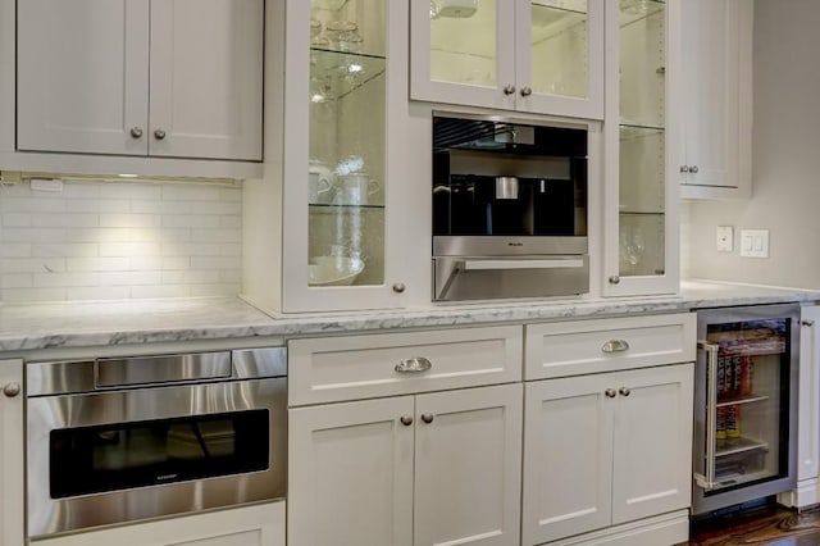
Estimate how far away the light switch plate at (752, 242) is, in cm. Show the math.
Opposite edges: (739, 243), (769, 243)
Physical span ~ 13.7 cm
Span in the image = 769 - 739 = 30 px
Focal length ~ 640 px
Depth = focal length * physical span / span in the image = 640 * 13.7 / 30 = 292.3 cm
